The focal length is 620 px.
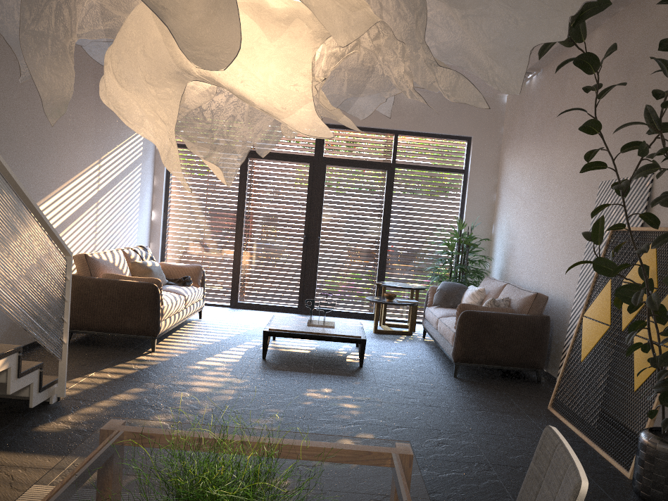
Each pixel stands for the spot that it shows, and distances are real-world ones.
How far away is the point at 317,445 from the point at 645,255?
352 cm

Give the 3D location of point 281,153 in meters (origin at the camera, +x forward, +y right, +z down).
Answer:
(9.50, -0.79, -1.47)

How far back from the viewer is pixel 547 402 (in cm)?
549

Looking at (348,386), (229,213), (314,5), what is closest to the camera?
(314,5)

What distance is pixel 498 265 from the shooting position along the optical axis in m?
8.90

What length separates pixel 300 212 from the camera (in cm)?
960

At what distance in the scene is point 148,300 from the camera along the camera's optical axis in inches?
240

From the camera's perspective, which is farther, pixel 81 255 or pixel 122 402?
pixel 81 255

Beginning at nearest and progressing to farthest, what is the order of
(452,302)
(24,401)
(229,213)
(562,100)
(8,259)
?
(8,259), (24,401), (562,100), (452,302), (229,213)

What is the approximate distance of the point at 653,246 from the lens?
3492 mm

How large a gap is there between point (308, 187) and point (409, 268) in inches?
78.1

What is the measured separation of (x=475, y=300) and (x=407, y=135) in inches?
122

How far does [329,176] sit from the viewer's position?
9582 millimetres

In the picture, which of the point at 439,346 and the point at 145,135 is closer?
the point at 145,135

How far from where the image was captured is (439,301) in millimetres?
7883

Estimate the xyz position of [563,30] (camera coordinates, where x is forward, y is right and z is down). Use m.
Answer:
(0.99, 0.36, -0.34)

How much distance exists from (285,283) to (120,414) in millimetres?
5516

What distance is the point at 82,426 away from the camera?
394cm

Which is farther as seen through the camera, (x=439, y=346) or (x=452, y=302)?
(x=452, y=302)

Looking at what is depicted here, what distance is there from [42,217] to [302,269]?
5.89m

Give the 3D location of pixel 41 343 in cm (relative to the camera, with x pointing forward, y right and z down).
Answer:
(398, -187, 60)

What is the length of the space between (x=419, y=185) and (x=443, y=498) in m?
6.75

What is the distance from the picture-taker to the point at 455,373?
20.3 ft
